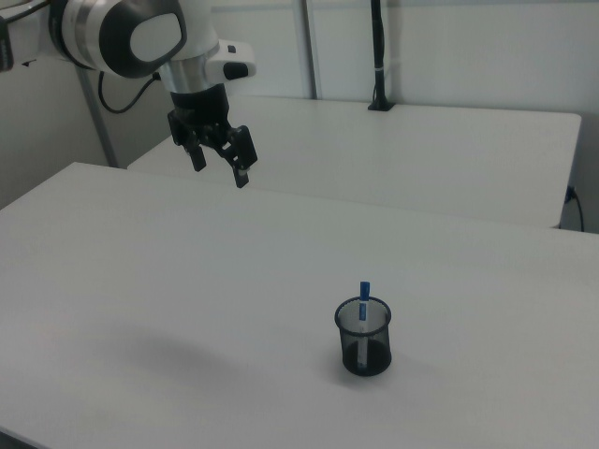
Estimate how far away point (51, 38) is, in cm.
67.8
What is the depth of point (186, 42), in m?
0.708
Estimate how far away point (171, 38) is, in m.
0.664
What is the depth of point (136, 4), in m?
0.630
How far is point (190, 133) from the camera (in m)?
0.839
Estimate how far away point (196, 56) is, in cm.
72.3
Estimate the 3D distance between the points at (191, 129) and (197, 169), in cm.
8.4
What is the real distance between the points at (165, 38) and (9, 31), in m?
0.171
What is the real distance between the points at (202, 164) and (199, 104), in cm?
16.1
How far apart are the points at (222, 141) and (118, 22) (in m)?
0.242
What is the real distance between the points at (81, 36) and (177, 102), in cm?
16.6
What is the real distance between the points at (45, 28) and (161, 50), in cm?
14.4
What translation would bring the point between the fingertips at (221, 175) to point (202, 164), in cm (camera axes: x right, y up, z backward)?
-3.3, 2.0, -2.0
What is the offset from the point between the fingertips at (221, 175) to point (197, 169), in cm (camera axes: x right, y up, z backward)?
-4.1, 1.0, -1.4
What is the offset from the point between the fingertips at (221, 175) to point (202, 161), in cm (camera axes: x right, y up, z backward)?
-3.3, 2.4, -1.8
